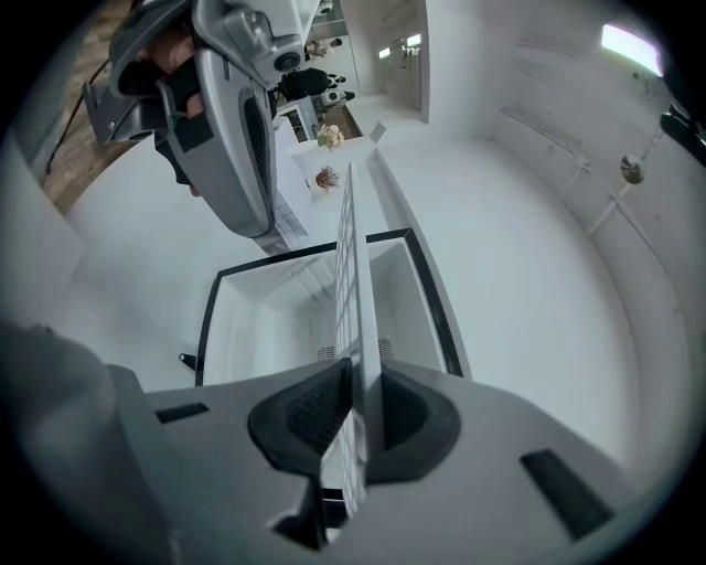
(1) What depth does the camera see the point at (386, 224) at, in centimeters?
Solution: 118.7 cm.
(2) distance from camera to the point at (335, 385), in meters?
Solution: 0.089 m.
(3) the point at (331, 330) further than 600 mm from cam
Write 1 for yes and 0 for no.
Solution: 0
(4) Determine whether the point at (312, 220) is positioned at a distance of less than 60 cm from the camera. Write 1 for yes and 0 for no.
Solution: 0
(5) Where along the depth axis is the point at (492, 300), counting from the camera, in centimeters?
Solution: 70.5 cm.
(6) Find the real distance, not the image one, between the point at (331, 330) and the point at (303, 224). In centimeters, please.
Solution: 88.6 cm.
